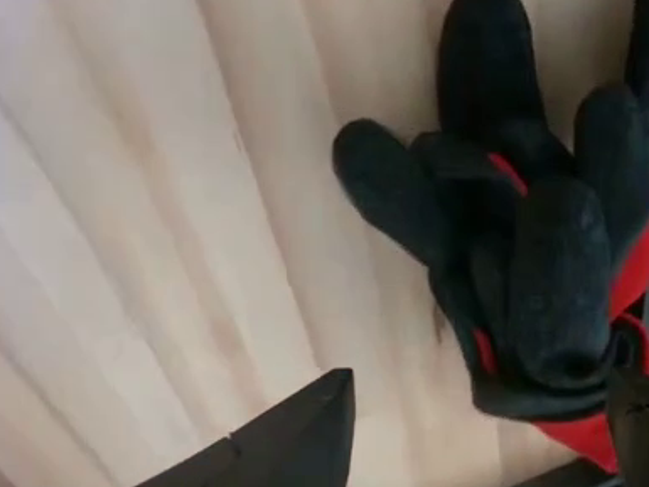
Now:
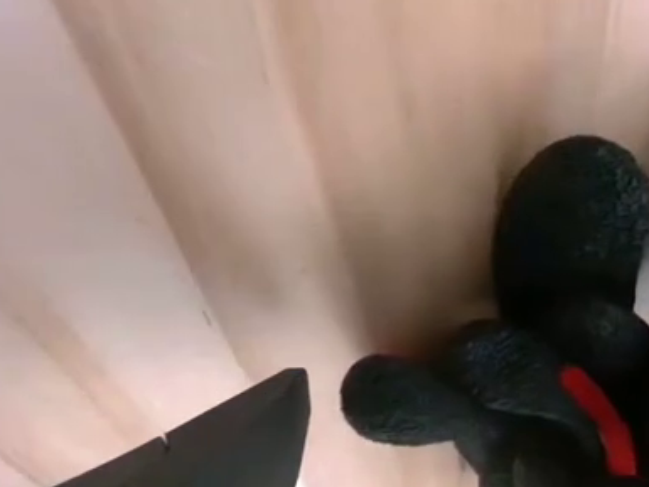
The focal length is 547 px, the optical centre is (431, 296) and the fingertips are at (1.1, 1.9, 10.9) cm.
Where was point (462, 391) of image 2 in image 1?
[424, 175]
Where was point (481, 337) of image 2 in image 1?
[430, 136]
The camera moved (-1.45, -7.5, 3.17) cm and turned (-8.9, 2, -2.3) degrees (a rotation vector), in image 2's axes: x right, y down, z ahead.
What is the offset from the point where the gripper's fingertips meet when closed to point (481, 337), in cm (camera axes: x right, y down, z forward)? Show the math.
Match in image 1: (430, 136)
Lens distortion: small
Corrected for the turn = (430, 136) rotated by (8.9, -2, 2.3) degrees = (419, 38)
Disparity in y = 38 - 337 = -299 px
Pixels from centre = 38 - 296 = -258 px
Depth = (focal length * move down - pixels from centre * move ahead) / disparity = (547 * (-7.5) - (-258) * 3.17) / (-299) = (-4102.5 - (-817.86)) / (-299) = -3284.64 / (-299) = 11.0 cm
Right of the camera = (x - centre x) * depth / focal length = (481 - 431) * 11.0 / 547 = 1.0 cm
Down from the camera = (y - centre y) * depth / focal length = (337 - 296) * 11.0 / 547 = 0.8 cm
Offset = (right, down, depth) - fingertips = (1.0, 0.8, 11.0) - (1.1, 1.9, 10.9) = (-0.1, -1.1, 0.1) cm
Between the fingers? yes
